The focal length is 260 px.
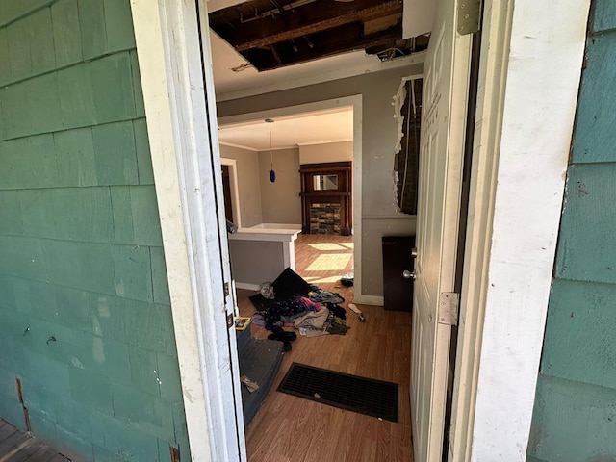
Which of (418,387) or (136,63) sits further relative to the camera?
(418,387)

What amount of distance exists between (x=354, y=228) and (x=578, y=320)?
8.39ft

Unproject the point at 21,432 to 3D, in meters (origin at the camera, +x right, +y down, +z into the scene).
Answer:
(-1.64, 1.16, 1.50)

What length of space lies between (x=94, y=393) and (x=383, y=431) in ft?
4.91

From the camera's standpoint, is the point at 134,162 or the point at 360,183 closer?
the point at 134,162

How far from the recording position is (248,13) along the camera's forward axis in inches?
75.5

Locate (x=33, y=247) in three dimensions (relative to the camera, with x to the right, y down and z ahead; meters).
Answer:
(-1.22, 0.07, 1.17)

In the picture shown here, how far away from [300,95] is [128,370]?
9.71ft

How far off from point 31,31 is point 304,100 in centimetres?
241

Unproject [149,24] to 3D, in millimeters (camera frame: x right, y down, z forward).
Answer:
(-431, -562, 714)

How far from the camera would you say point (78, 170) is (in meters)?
0.95

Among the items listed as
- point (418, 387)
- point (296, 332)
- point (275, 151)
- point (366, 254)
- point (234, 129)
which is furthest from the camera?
point (275, 151)

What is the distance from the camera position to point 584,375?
551mm

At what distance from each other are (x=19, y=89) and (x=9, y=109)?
4.9 inches

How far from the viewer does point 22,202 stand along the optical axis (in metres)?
1.14

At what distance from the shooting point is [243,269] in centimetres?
362

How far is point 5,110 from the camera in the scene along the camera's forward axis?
1074 mm

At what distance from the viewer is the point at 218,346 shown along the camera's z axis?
0.92 metres

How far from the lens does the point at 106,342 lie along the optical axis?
3.54ft

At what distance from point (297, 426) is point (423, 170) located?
163 centimetres

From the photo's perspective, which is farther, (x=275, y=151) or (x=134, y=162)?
(x=275, y=151)

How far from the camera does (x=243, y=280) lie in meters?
3.67

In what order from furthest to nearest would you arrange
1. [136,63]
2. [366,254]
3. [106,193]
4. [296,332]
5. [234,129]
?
1. [234,129]
2. [366,254]
3. [296,332]
4. [106,193]
5. [136,63]
